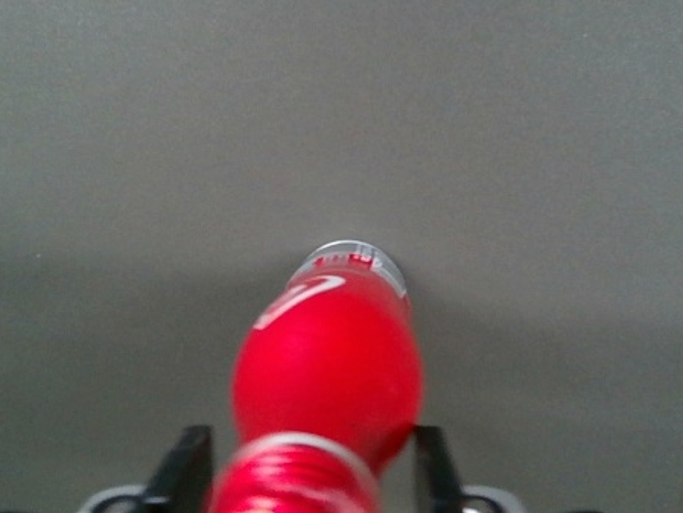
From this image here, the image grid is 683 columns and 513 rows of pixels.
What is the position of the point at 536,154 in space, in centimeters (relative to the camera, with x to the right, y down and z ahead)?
(8.4, -4.4, 25.4)

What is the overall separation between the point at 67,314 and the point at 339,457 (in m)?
0.20

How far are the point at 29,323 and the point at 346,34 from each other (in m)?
0.19

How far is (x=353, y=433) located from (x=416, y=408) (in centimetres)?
3.0

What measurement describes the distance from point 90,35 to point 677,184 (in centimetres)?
26.2

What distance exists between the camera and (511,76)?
0.25 meters

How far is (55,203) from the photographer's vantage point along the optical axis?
0.26 metres

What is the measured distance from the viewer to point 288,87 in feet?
0.82

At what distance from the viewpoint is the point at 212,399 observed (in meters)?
0.27

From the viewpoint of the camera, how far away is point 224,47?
247 millimetres

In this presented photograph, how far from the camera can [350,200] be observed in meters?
0.26

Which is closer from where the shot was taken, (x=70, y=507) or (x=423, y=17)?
(x=423, y=17)

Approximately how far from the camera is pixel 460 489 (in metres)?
0.11

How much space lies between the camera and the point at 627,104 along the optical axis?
250mm

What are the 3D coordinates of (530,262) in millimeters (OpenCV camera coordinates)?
(84, 3, 262)

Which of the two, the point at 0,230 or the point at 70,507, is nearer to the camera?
the point at 0,230

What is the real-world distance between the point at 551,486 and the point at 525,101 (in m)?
0.18

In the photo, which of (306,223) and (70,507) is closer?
(306,223)

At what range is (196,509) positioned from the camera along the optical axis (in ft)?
0.47

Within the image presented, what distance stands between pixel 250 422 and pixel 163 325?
14.0cm

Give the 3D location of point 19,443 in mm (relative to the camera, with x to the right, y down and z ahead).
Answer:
(-154, 90, 279)
